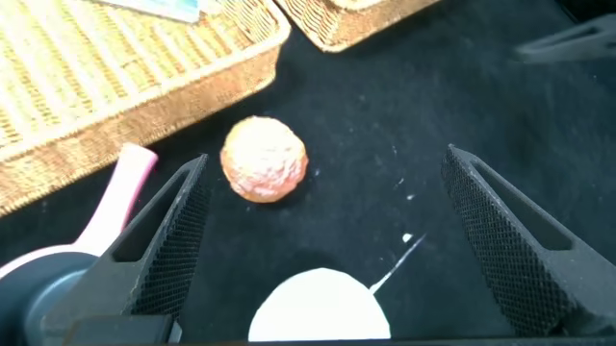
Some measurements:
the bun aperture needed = 74 millimetres
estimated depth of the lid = 226 millimetres
